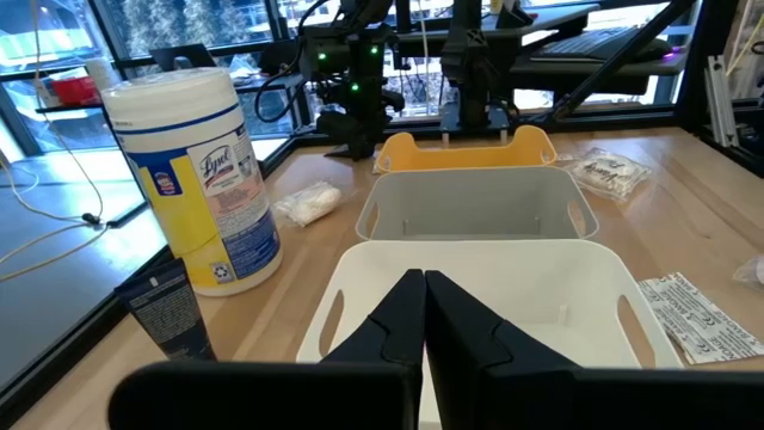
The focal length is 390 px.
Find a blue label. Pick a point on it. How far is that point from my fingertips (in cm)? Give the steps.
Where the fingertips would meet: pixel (421, 286), depth ≈ 11.0 cm
Blue label: pixel (253, 245), depth ≈ 39.4 cm
Forward = object depth − fingertip depth = 39.4 − 11.0 = 28.4 cm
Right of the fingertips ≈ -14.5 cm
Down from the fingertips ≈ 0.8 cm
Total distance = √(forward² + right² + down²) = √(28.4² + (-14.5)² + 0.8²) = 31.9 cm
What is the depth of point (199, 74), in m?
0.33
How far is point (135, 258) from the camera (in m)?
0.51
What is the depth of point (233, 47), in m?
3.19
